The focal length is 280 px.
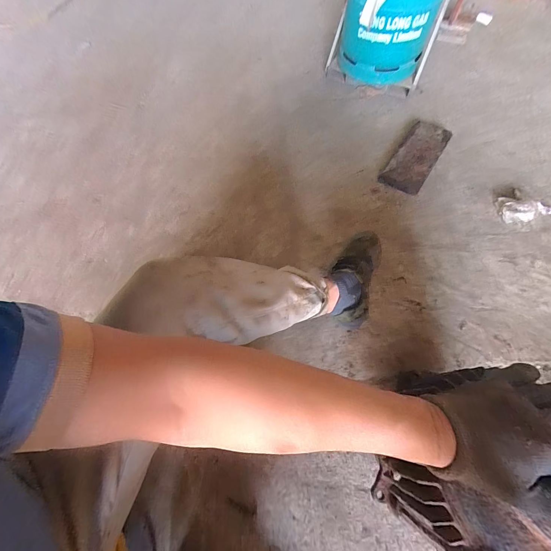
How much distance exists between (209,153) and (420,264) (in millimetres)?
758

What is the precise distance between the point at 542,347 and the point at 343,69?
1.06 m

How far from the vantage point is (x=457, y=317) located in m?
0.69

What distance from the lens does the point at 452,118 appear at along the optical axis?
96.5 centimetres

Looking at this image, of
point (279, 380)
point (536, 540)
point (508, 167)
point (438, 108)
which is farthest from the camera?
point (438, 108)

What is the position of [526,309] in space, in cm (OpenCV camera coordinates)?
(59.2, 7.6, 69.3)

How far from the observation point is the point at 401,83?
98.0cm

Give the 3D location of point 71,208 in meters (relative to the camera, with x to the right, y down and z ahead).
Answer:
(-0.665, -0.220, 0.876)

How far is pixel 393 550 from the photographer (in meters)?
0.51

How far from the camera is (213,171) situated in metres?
0.91

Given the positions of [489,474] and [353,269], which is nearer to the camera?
[489,474]

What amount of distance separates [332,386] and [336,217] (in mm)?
628

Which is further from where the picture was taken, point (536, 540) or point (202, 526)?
point (202, 526)

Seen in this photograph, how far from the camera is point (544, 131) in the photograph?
3.064 ft

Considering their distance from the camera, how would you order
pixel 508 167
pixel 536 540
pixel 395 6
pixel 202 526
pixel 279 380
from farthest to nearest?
pixel 508 167 → pixel 395 6 → pixel 202 526 → pixel 536 540 → pixel 279 380

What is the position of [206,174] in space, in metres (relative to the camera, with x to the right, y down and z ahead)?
(-0.231, -0.339, 0.908)

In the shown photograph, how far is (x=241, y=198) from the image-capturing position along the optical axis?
2.835 feet

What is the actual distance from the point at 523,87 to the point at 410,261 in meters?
0.90

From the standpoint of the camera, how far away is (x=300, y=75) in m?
1.12

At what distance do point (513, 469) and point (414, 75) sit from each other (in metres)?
1.16

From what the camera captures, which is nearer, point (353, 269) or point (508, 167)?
point (353, 269)

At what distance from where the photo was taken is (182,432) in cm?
22.7

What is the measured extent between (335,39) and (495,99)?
0.62m
